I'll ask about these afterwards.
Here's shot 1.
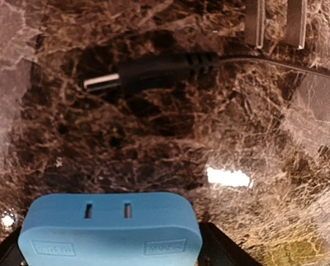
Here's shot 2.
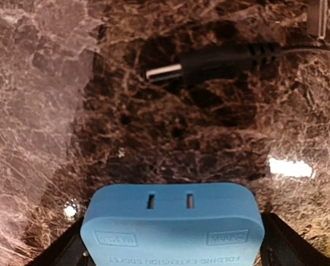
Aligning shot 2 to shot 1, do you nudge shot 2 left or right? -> left
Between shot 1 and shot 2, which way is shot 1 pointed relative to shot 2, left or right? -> right
